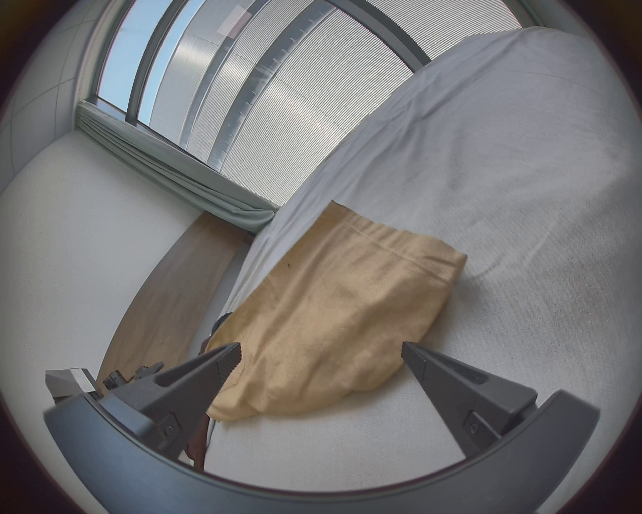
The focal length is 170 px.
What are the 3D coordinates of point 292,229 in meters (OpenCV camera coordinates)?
(-0.086, -0.089, 0.532)

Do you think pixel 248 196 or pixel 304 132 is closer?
pixel 304 132

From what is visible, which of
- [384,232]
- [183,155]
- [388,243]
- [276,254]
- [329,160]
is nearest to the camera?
[388,243]

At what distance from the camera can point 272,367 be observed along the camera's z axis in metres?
0.164

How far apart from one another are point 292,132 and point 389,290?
3.708ft

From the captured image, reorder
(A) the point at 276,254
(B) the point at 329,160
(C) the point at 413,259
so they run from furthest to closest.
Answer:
(B) the point at 329,160, (A) the point at 276,254, (C) the point at 413,259

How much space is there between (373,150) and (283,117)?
0.830m

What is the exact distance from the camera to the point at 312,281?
0.770 ft

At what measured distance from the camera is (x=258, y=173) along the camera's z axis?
3.545ft

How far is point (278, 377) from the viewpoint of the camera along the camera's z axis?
0.149 meters

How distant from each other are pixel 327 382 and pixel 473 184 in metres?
0.200

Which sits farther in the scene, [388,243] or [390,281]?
[388,243]

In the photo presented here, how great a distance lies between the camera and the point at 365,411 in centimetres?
9.4

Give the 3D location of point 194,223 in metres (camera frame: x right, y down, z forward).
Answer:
(-0.917, -0.254, 1.089)

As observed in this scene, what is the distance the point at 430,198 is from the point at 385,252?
7.7cm

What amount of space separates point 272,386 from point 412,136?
407mm

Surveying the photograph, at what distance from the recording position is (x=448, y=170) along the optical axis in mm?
143

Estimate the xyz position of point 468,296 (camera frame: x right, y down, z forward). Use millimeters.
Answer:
(90, 24, 84)

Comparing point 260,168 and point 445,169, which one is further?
point 260,168

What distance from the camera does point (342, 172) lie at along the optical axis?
44.5cm

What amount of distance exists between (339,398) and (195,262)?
118.6 cm

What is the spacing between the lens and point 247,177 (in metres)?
1.099

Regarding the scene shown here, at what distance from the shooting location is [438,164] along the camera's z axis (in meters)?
0.160
